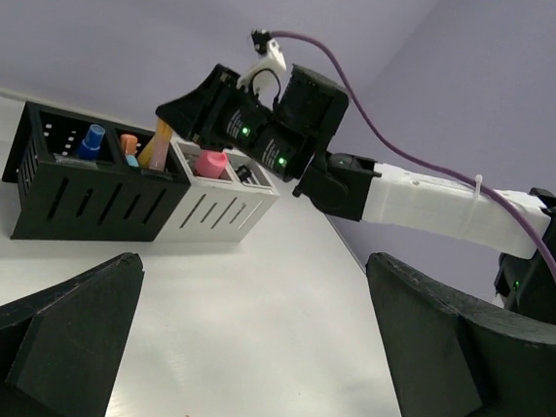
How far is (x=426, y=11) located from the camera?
0.937 metres

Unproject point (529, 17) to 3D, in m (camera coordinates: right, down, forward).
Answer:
(0.512, -0.390, 0.792)

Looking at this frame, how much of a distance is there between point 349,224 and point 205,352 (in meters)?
0.630

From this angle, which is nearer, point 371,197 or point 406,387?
point 406,387

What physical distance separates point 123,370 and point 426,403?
40.1cm

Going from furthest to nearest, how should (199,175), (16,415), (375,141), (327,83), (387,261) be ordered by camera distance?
1. (375,141)
2. (199,175)
3. (327,83)
4. (387,261)
5. (16,415)

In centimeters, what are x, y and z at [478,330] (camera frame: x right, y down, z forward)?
(3.9, 2.4, 7.3)

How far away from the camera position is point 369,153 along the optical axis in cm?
102.1

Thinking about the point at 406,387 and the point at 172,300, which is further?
the point at 172,300

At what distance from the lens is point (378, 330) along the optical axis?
2.578 ft

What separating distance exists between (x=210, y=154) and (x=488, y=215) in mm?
365

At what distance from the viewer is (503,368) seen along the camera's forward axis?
6.5cm

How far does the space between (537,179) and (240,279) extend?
60.8cm

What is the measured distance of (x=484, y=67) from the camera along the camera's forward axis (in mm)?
842

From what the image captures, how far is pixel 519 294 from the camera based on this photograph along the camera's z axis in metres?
0.401

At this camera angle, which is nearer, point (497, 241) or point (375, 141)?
point (497, 241)

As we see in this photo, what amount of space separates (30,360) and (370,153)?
1001mm

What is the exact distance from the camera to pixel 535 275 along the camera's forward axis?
0.387 metres

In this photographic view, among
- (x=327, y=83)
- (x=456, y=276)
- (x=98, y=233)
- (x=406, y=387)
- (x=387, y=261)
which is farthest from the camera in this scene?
(x=456, y=276)

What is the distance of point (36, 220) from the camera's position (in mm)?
433

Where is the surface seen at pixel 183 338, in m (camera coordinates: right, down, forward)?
(-0.123, 0.170, 0.490)

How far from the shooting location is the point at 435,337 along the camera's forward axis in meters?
0.091

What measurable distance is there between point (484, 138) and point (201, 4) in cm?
63.7
